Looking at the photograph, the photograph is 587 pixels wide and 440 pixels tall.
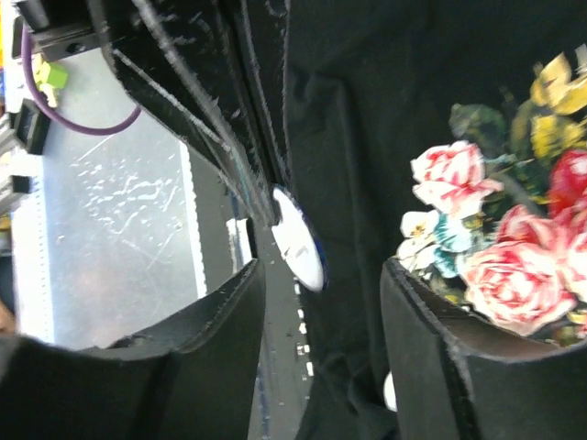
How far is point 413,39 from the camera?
0.28m

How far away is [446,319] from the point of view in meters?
0.09

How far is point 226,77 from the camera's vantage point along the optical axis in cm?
11.5

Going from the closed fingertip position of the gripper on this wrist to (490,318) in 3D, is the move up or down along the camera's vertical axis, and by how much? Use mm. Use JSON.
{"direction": "down", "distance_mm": 45}

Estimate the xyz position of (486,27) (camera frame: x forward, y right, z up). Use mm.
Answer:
(249, 127, 127)

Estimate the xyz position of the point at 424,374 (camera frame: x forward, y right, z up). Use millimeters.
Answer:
(79, 27, -32)

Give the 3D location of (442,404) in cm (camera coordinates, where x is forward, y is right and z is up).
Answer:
(6.7, 2.6, -3.2)

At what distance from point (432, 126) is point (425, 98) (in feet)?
0.07

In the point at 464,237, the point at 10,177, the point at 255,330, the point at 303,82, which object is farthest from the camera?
the point at 10,177

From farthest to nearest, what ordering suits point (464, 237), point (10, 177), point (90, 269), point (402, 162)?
point (10, 177), point (90, 269), point (402, 162), point (464, 237)

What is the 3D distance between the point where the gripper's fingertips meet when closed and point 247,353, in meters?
0.05

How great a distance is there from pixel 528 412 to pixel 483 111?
24.4 centimetres

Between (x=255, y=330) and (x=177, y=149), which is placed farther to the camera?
(x=177, y=149)

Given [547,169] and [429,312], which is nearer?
[429,312]

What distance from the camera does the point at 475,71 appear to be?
0.25m

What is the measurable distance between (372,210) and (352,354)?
10.9 cm

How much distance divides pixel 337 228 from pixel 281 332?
108 mm

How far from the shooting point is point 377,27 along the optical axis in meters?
0.29

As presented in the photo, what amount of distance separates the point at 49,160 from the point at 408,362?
2.250 feet

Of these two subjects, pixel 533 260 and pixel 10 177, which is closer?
pixel 533 260

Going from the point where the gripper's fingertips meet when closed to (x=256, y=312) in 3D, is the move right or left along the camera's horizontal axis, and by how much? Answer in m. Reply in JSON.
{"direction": "left", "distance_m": 0.023}

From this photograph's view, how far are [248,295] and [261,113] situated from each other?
0.187 feet

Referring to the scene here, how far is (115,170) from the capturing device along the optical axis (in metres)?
0.52

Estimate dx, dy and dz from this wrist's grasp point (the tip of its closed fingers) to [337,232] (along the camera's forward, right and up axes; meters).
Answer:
(0.165, 0.025, 0.007)

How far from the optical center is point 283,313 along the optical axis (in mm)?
348

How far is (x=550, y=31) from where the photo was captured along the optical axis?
0.741 feet

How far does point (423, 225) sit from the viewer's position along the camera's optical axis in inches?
10.69
